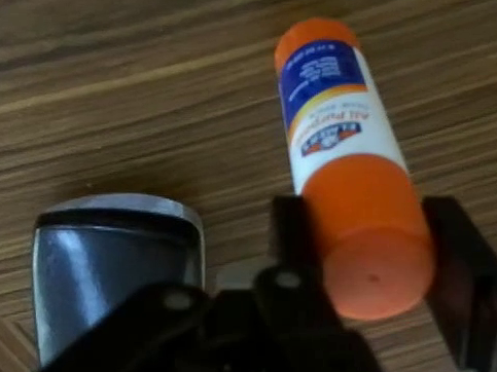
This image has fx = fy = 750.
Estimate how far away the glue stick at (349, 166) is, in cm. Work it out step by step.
Real size ≈ 2.5 cm
Edge pixels: (294, 184), (399, 152)
Size in the image = √((399 − 294)² + (184 − 152)²) = 110 px
Distance = focal length × real size ÷ size in the image = 750 × 2.5 ÷ 110 = 17.0 cm
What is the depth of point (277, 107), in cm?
26.3
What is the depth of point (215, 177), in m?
0.277
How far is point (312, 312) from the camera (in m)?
0.117
